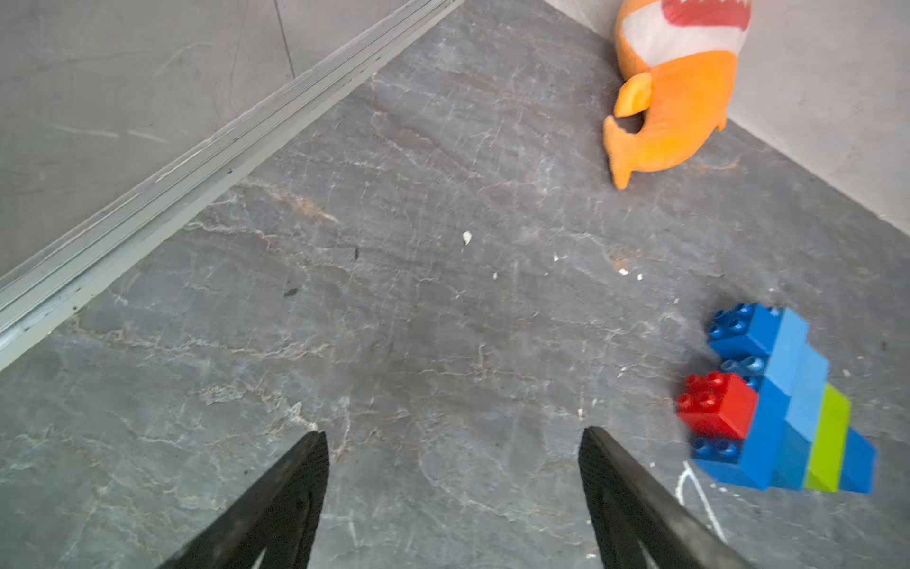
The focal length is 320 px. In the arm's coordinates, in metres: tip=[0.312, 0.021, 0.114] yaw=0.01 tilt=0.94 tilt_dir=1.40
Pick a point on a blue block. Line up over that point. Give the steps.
Blue block: pixel (737, 463)
Going straight down, the gripper lands at: (413, 444)
Offset right in the image: about 0.192 m
Offset up in the image: about -0.012 m
Image right, in the arm's axes = (cos(yaw), sin(yaw)) = (cos(0.01), sin(0.01)) = (1.000, 0.010)
Image up, in the arm's axes = (-sin(yaw), cos(yaw)) = (-0.010, 1.000)
Move = offset right * image right + offset up * image up = 0.192 * (1.000, 0.010) + (-0.012) * (-0.010, 1.000) = (0.192, -0.010) m
Target = tip + move = (0.312, 0.021) + (0.192, -0.010) = (0.504, 0.011) m
Length of the move = sqrt(0.192^2 + (-0.010)^2) = 0.192 m
Already lined up (within 0.02 m)? 0.192 >= 0.02, so no
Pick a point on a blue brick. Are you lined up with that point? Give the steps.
Blue brick: pixel (744, 330)
Going straight down, the gripper lands at: (413, 444)
Offset right in the image: about 0.228 m
Offset up in the image: about 0.065 m
Image right, in the arm's axes = (cos(yaw), sin(yaw)) = (cos(0.01), sin(0.01)) = (1.000, 0.010)
Image up, in the arm's axes = (-sin(yaw), cos(yaw)) = (-0.010, 1.000)
Move = offset right * image right + offset up * image up = 0.228 * (1.000, 0.010) + 0.065 * (-0.010, 1.000) = (0.227, 0.067) m
Target = tip + move = (0.312, 0.021) + (0.227, 0.067) = (0.539, 0.088) m
Length of the move = sqrt(0.227^2 + 0.067^2) = 0.237 m
Lined up (within 0.02 m)? 0.237 >= 0.02, so no
